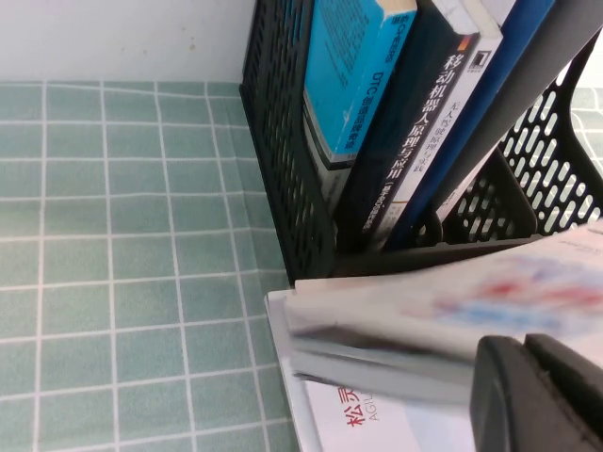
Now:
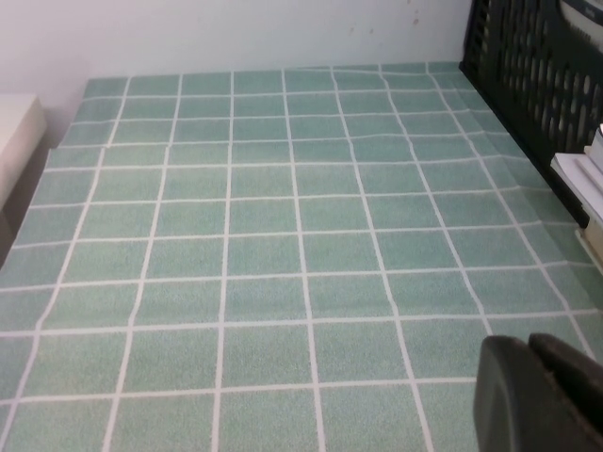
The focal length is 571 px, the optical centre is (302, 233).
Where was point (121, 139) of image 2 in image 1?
out of view
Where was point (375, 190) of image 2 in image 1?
[125, 274]
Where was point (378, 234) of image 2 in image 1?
[118, 334]
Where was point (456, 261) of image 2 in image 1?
[184, 366]
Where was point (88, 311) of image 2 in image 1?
out of view
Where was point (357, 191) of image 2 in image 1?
[106, 276]
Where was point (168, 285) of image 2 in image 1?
out of view
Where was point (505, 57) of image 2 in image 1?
[268, 119]
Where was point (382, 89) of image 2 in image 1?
[153, 122]
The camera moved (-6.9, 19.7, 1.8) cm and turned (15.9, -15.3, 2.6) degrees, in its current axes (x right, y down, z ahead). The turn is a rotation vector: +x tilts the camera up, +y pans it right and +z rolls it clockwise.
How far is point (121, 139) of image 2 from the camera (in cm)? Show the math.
Same point in image 1: out of view, so can't triangulate
Estimated depth ≈ 48.7 cm
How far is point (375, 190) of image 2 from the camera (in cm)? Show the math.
Same point in image 1: (125, 274)
Lens distortion: small
With the camera's turn undone = (125, 274) rotated by (-15.9, 15.3, -2.6) degrees = (284, 441)
Parallax in y = 441 − 190 = 251 px
Pixels from centre = 441 − 233 = 208 px
Depth = (focal length × move down − pixels from centre × move ahead) ÷ parallax = (571 × 19.7 − 208 × 1.8) ÷ 251 = (11248.7 − 374.4) ÷ 251 = 10874.3 ÷ 251 = 43.3 cm
